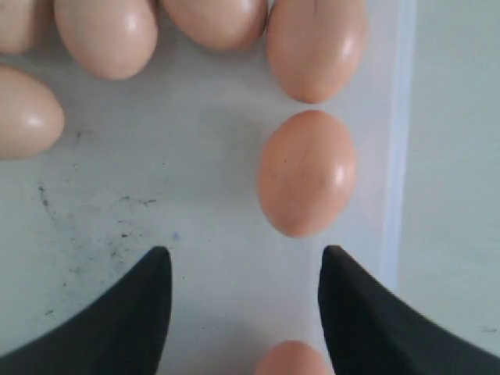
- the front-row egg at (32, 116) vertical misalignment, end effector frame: Up 1.5 inches
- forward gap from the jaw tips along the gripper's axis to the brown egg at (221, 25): 2.3 inches
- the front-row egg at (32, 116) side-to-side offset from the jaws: Left 3.4 inches
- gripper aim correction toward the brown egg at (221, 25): Left 0.4 inches, then up 2.8 inches
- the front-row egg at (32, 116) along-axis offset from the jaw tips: 2.2 inches
